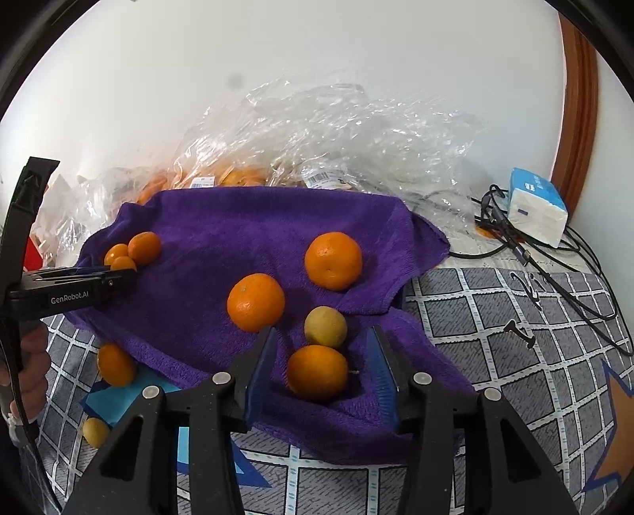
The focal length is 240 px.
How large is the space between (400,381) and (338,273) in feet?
0.35

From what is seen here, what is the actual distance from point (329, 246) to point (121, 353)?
17.1 cm

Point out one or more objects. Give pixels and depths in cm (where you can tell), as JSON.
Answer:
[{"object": "blue-and-white tissue pack", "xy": [537, 212]}, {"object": "orange fruit", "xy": [116, 365]}, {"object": "rumpled purple towel", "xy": [246, 222], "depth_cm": 26.4}, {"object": "small yellow fruit", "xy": [95, 432]}]

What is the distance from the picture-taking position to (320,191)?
0.796 feet

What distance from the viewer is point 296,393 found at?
0.12 meters

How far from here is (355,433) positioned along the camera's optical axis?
0.09m

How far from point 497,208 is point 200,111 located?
482 mm

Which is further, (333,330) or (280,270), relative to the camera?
(280,270)

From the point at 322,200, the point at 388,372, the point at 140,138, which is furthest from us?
the point at 140,138

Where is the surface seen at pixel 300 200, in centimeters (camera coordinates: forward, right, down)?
(24.8, -2.2, -7.2)

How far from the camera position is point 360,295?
16.5cm

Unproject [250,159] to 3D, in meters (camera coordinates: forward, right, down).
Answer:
(0.322, -0.104, -0.160)

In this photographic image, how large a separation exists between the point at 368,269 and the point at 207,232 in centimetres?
18.5

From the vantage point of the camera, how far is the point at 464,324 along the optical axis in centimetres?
15.6

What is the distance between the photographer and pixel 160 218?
279mm

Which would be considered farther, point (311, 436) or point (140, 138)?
point (140, 138)

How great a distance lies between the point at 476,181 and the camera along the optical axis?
1.150 feet

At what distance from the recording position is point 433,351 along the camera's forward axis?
0.372 ft
